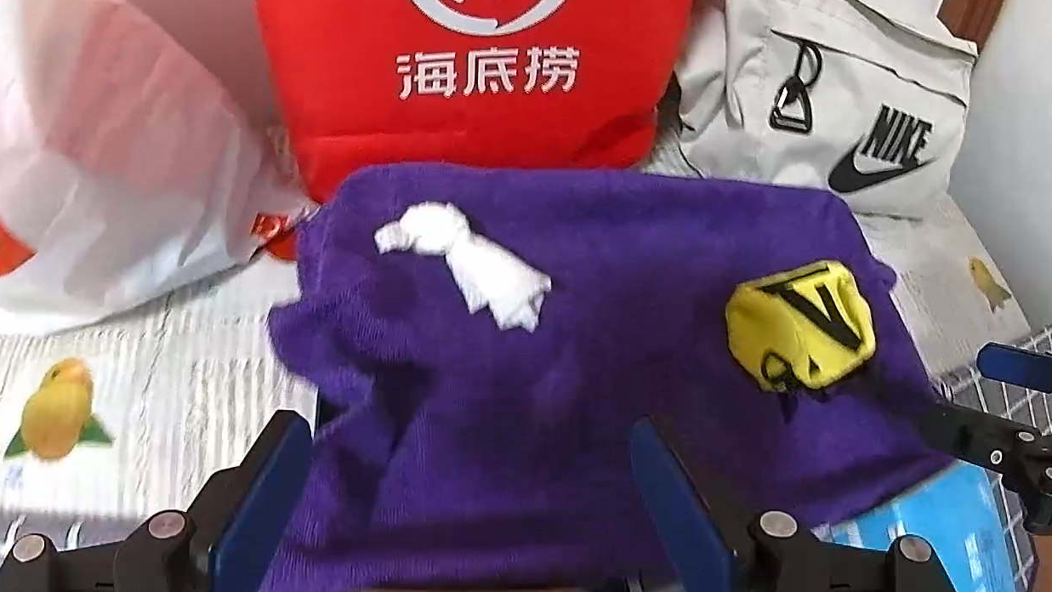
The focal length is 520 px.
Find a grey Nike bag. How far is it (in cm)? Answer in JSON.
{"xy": [821, 109], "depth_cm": 27.9}
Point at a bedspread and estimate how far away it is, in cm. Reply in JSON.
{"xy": [141, 372], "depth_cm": 24.3}
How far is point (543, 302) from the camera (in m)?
0.27
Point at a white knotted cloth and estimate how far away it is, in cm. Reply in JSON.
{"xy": [473, 262], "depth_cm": 26.0}
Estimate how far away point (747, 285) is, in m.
0.26
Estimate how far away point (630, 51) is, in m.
0.26
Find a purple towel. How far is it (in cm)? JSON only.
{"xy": [566, 372], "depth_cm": 23.8}
